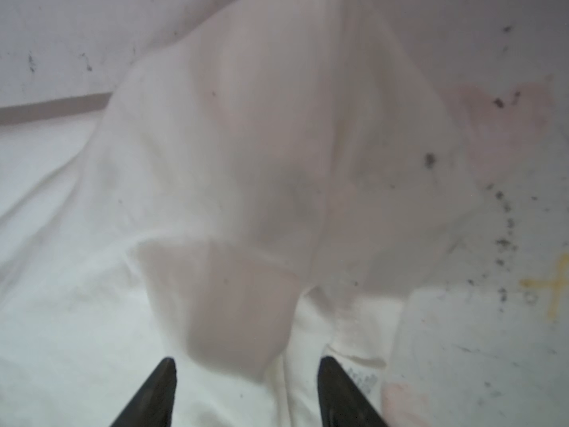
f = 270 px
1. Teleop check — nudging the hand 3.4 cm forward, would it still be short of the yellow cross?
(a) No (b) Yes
(a) No
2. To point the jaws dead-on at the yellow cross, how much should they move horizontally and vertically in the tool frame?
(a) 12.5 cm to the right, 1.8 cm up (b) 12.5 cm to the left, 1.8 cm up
(a) 12.5 cm to the right, 1.8 cm up
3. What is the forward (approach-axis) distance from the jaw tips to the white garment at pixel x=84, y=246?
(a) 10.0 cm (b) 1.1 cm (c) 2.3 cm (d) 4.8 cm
(d) 4.8 cm
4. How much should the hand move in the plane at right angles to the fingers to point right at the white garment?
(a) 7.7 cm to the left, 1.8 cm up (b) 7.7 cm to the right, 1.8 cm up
(a) 7.7 cm to the left, 1.8 cm up
